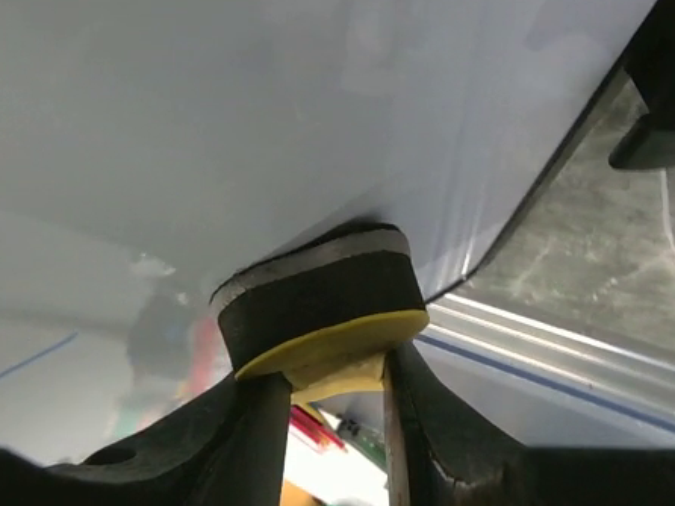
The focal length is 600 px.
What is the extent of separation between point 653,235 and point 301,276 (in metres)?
0.108

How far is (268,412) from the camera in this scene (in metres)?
0.106

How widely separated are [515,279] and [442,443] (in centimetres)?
16.7

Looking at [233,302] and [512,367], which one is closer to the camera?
[233,302]

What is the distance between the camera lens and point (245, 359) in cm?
11.9

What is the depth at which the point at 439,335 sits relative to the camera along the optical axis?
0.327 meters

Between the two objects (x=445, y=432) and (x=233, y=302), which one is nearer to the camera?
(x=445, y=432)

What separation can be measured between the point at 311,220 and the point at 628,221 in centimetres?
10.3

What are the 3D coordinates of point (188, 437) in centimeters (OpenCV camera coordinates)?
(-2.0, 2.5, 8.0)

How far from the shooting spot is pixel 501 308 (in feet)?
0.858

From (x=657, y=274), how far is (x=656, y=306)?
2.1 centimetres

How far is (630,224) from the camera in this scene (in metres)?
0.167

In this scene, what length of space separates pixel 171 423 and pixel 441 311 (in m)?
0.224

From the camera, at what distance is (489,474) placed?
0.128 ft

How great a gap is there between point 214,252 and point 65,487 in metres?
0.065

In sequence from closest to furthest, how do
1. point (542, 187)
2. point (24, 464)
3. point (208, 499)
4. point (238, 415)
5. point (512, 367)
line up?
point (24, 464) → point (208, 499) → point (238, 415) → point (542, 187) → point (512, 367)

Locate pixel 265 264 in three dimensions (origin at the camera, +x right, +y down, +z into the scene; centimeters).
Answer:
(-1.4, 0.2, 12.0)

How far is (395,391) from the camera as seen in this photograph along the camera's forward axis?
10.2 centimetres

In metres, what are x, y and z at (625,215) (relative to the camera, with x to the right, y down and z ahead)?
(0.082, -0.010, 0.165)

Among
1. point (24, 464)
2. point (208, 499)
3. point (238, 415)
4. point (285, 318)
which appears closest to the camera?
point (24, 464)

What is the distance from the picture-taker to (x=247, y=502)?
8.8 cm

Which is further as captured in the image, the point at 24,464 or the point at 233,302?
the point at 233,302

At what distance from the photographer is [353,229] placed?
12.5cm
